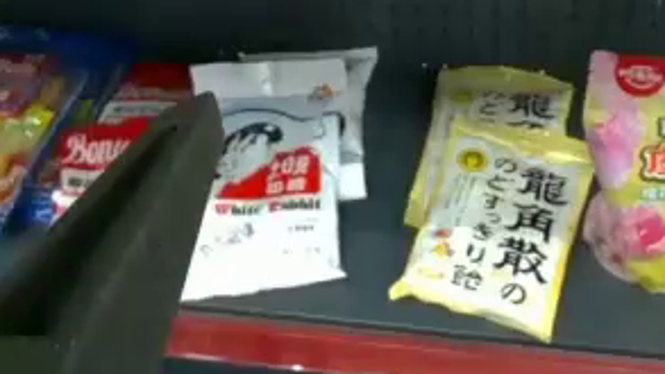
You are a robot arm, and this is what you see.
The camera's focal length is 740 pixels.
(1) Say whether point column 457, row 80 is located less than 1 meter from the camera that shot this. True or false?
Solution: true
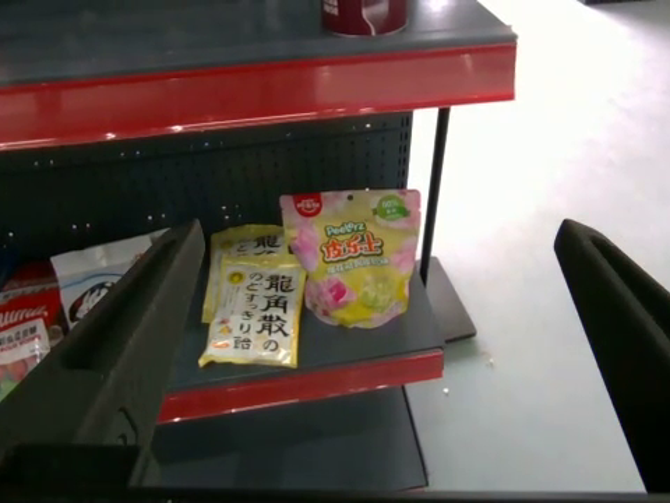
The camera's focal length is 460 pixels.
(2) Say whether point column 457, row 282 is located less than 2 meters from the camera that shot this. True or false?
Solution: true
